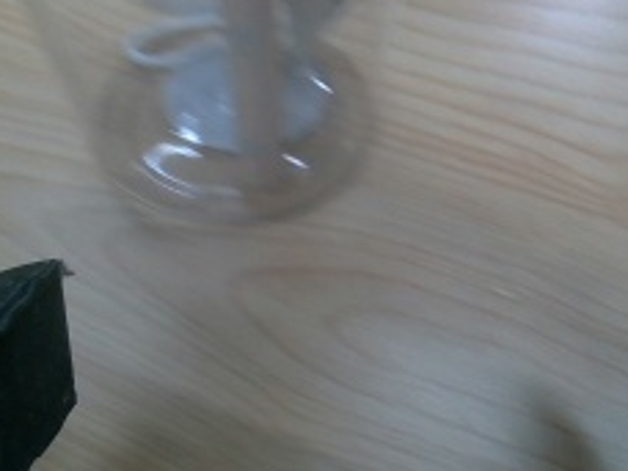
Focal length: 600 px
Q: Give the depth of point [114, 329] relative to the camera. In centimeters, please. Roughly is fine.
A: 13 centimeters
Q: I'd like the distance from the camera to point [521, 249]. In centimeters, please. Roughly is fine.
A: 14 centimeters
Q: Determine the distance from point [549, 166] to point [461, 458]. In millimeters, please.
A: 76 millimeters
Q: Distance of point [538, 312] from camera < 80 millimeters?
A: No
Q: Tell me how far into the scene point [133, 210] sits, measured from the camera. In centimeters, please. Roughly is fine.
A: 14 centimeters
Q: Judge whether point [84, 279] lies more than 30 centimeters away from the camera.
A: No
